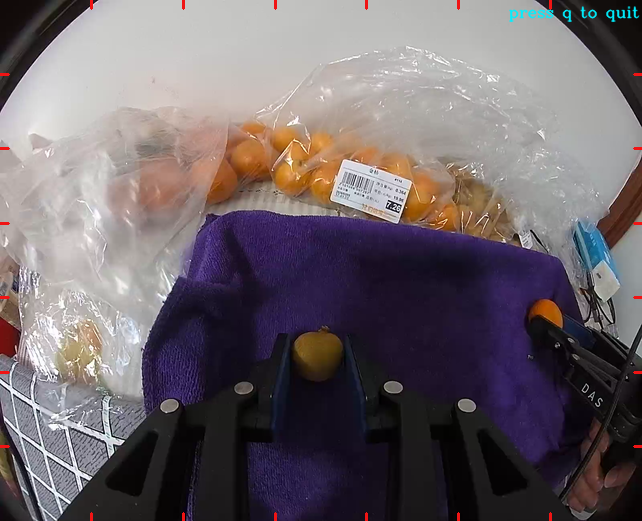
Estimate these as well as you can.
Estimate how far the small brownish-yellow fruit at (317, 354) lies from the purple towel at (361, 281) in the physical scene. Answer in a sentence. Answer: Taking depth into account, the purple towel at (361, 281) and the small brownish-yellow fruit at (317, 354) are 6.2cm apart.
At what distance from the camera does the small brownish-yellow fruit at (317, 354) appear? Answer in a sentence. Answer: The small brownish-yellow fruit at (317, 354) has a depth from the camera of 10.9cm.
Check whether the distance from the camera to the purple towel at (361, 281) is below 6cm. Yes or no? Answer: no
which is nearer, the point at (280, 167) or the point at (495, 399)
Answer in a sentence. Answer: In the depth comparison of the point at (280, 167) and the point at (495, 399), the closer one is the point at (495, 399).
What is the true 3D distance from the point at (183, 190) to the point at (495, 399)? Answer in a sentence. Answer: The actual distance between the point at (183, 190) and the point at (495, 399) is close to 25.3cm.
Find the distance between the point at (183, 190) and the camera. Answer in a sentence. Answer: Relative to the camera, the point at (183, 190) sits at a depth of 13.3cm.
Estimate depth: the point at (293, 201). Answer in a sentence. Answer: The estimated depth of the point at (293, 201) from the camera is 19.9cm.
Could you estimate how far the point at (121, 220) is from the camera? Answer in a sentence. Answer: The point at (121, 220) sits 11.7cm from the camera.
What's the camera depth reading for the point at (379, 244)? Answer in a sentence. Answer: Seen from the camera, the point at (379, 244) lies at a depth of 14.8cm.
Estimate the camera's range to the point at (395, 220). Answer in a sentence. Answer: In this image, the depth of the point at (395, 220) is roughly 18.1cm.
